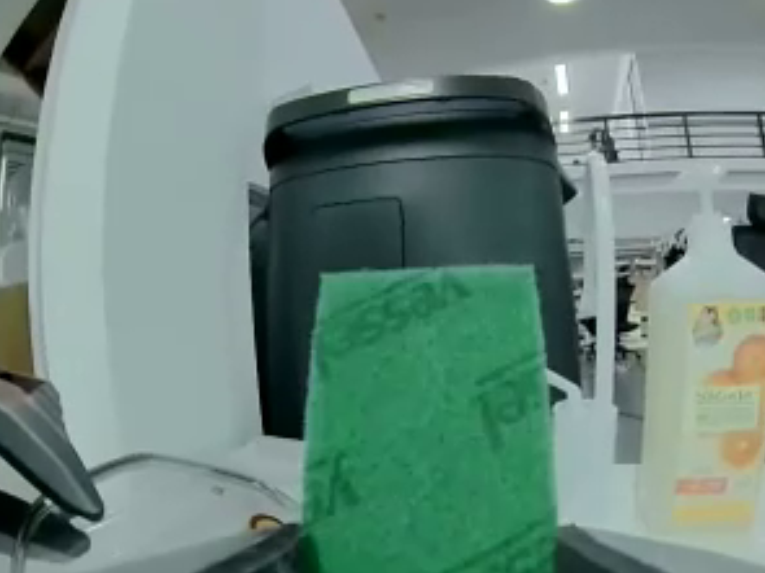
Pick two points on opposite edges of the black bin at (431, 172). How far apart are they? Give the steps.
True size ≈ 49.1 cm
Edges: (268, 260), (566, 250)
Apparent size = √((566 - 268)² + (260 - 250)²) = 298 px
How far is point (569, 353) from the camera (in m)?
0.596
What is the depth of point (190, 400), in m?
0.469
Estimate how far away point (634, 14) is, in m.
3.561
